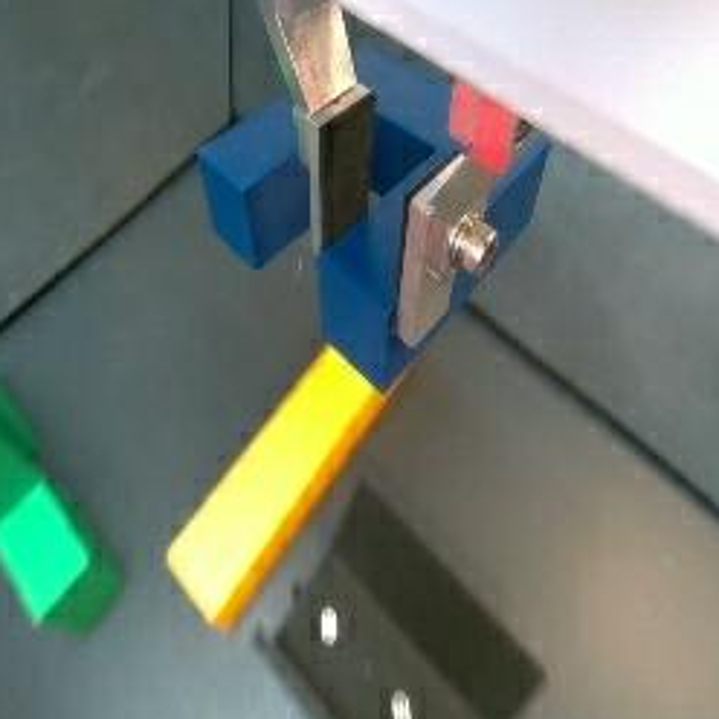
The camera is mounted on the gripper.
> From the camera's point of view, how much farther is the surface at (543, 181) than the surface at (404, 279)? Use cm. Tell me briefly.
Looks like 18.8 cm.
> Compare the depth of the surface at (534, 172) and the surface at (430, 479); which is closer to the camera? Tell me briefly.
Pretty sure it's the surface at (534, 172).
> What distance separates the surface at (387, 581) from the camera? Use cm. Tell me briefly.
It's 25.7 cm away.
